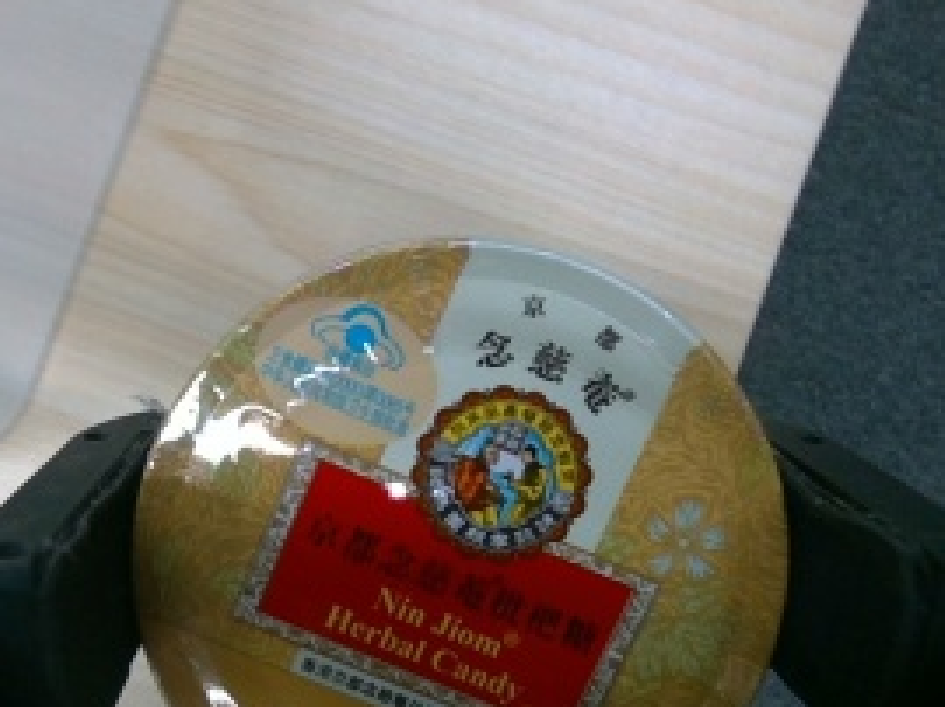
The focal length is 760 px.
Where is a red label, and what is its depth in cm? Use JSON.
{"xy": [498, 628], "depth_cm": 6.9}
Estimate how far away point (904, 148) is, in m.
0.739
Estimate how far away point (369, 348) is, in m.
0.068
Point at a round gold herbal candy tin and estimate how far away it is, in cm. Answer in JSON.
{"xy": [463, 512], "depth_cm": 6.8}
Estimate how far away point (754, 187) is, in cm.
17.9
